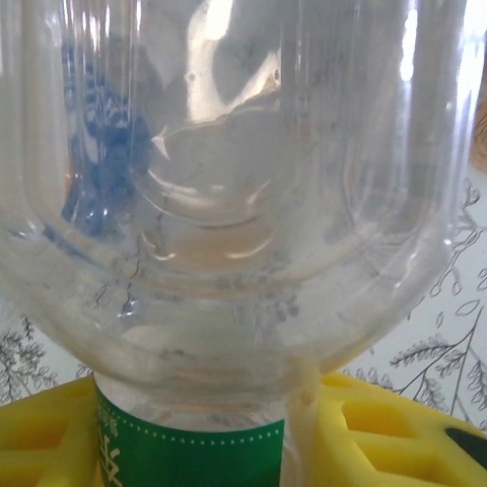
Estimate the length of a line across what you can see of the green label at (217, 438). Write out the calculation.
Real size ≈ 3.1 cm
Edges: (99, 438), (282, 438)
Size in pixels = 282 − 99 = 183 px
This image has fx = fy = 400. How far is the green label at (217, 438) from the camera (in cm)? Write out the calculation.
Depth = focal length × real size / size in pixels = 400 × 3.1 / 183 = 6.8 cm
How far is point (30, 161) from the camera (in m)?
0.187
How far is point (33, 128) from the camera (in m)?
0.190
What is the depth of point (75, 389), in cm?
8.2
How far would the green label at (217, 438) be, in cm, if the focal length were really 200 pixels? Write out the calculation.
Depth = focal length × real size / size in pixels = 200 × 3.1 / 183 = 3.4 cm
